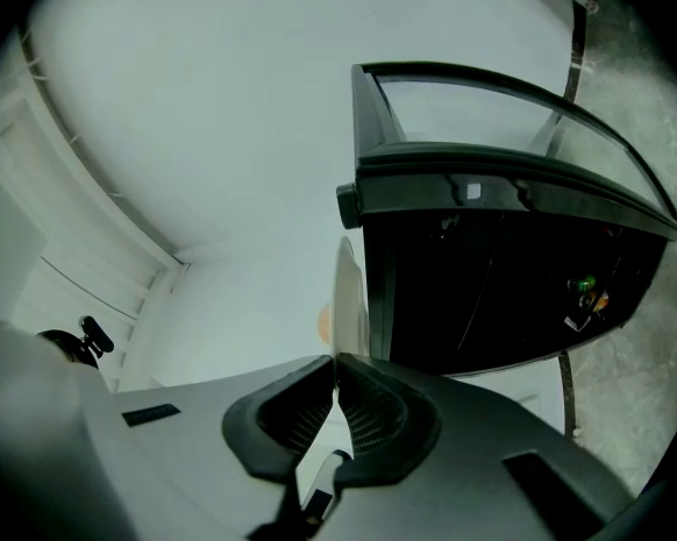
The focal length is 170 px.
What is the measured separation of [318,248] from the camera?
42.43 inches

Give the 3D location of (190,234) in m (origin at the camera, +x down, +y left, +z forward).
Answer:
(-0.272, 1.129, 1.098)

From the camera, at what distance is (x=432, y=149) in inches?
3.55

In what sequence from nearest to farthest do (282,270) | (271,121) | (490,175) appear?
(490,175), (271,121), (282,270)

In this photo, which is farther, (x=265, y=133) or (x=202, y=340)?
(x=202, y=340)

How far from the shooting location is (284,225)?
1.008 m

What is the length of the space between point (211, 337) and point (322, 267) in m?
0.838

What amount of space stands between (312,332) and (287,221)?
24.83 inches

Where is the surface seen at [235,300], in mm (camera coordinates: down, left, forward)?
(195, 662, 1034)

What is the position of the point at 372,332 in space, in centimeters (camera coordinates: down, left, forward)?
(8.6, -4.8, 23.6)

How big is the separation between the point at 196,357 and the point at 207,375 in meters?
0.164

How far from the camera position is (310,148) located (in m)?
0.650

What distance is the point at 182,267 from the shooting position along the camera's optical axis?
1361 millimetres

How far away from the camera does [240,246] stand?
1.156 m

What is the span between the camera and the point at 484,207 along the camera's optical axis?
4.08 inches

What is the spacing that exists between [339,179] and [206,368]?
1274 mm

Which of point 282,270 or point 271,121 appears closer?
point 271,121

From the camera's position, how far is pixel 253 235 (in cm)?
108.0

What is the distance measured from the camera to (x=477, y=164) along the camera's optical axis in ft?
0.283

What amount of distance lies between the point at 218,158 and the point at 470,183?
100.2 cm

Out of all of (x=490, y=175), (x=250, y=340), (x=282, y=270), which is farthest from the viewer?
(x=282, y=270)

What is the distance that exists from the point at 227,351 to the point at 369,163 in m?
1.135

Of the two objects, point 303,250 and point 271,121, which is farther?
point 303,250
